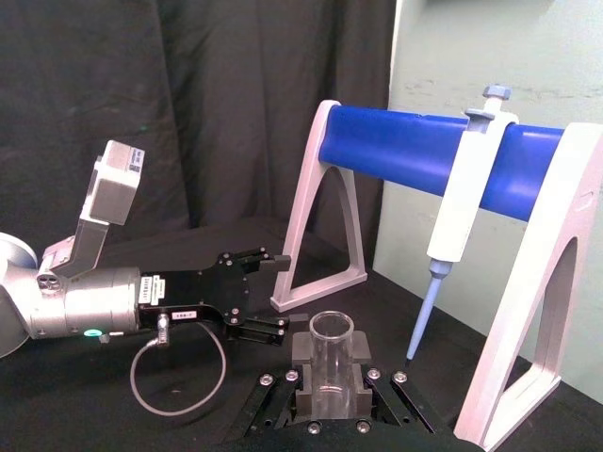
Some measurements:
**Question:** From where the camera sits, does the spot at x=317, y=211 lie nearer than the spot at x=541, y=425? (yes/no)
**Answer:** No

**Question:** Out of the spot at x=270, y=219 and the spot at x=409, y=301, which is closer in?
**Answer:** The spot at x=409, y=301

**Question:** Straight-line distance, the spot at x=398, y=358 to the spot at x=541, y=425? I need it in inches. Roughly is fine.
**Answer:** 6 inches

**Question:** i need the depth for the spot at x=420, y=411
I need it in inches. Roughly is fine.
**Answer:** 5 inches

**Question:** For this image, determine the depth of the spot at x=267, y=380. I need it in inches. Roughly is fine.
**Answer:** 5 inches

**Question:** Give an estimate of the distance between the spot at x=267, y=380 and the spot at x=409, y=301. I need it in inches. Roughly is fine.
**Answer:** 18 inches

